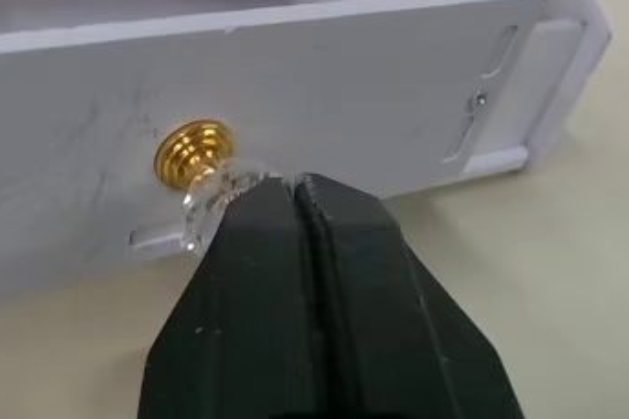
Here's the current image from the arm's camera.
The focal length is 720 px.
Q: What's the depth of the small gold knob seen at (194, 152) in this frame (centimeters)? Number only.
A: 11.1
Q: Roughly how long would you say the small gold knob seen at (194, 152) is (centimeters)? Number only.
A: 1.3
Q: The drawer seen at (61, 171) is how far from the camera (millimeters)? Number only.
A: 105
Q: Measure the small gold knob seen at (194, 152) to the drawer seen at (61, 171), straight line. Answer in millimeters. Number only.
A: 20
